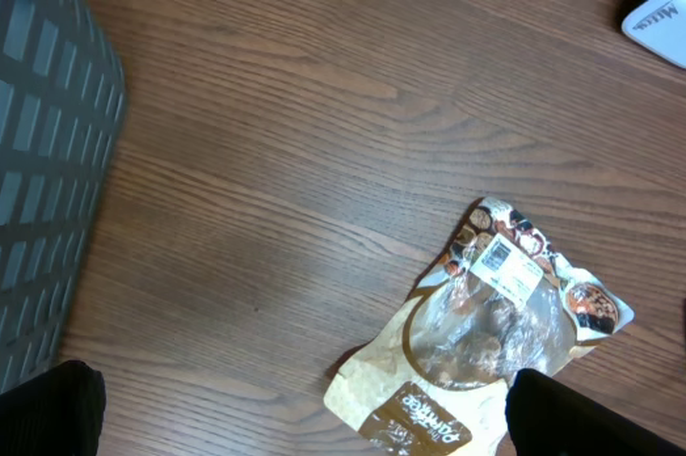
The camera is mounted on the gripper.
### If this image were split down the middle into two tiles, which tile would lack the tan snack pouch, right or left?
left

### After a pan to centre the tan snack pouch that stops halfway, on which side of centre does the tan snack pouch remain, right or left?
right

